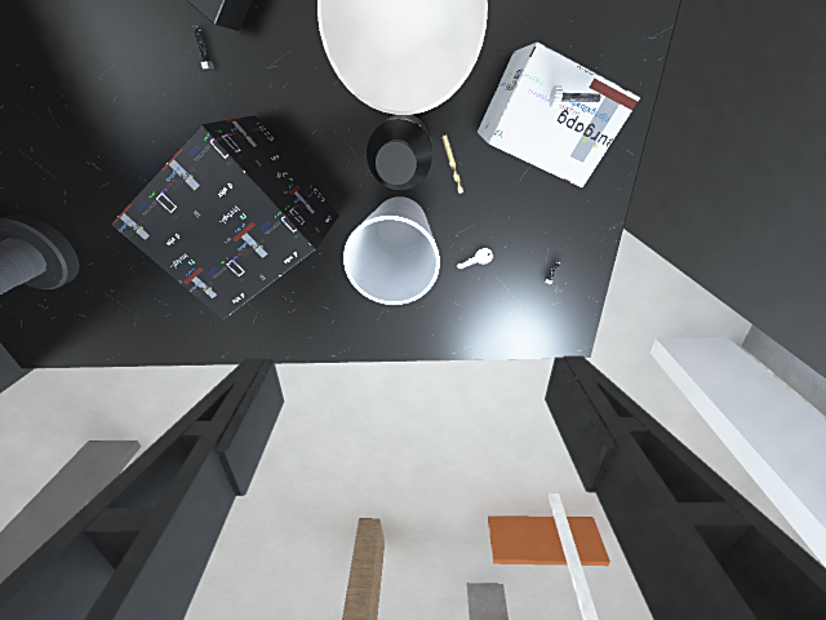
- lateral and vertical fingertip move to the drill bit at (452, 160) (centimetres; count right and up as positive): (4.2, 0.4)
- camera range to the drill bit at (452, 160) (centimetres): 36.3
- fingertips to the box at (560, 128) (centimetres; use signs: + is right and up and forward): (11.4, 3.8, 23.9)
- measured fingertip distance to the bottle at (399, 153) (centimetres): 21.8
